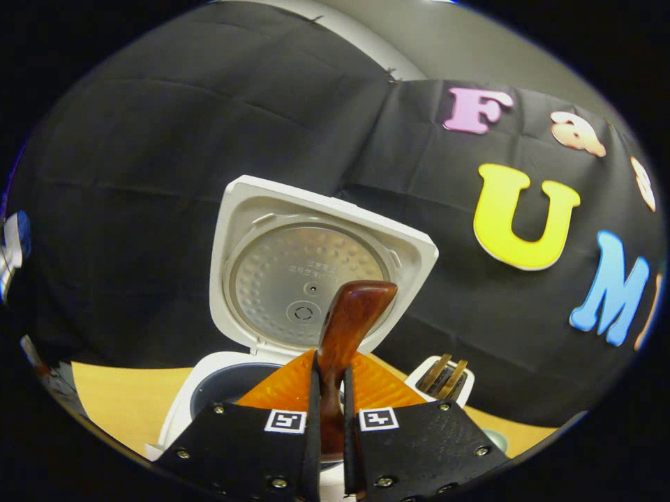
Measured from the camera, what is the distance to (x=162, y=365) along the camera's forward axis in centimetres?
72.0

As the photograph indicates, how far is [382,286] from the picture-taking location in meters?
0.094

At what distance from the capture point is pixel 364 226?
0.216 m

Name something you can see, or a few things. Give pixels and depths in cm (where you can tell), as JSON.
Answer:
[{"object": "spoon handle", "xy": [350, 322], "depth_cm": 9.5}, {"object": "cooker lid", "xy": [306, 275], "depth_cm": 24.8}, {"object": "white toaster", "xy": [444, 378]}, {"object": "pot", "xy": [222, 382], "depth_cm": 36.5}]

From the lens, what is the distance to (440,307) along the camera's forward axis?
68.2cm

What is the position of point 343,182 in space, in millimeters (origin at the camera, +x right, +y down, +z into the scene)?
(39, -365, 1011)

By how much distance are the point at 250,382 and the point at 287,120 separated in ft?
3.302

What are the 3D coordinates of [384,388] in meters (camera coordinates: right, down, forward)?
(0.024, 0.075, 0.088)

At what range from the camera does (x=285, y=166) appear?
824mm

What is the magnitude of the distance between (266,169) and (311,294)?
2.354 ft

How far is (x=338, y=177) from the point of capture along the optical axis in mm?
981

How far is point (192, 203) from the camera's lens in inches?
27.07

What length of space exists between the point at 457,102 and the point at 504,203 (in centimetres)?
56.5

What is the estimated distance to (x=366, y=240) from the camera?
222 millimetres

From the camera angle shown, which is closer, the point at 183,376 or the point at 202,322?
the point at 183,376

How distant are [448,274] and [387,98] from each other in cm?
102.7

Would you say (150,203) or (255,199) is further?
(150,203)

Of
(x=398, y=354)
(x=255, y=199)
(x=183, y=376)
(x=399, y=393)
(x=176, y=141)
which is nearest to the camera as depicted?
(x=399, y=393)
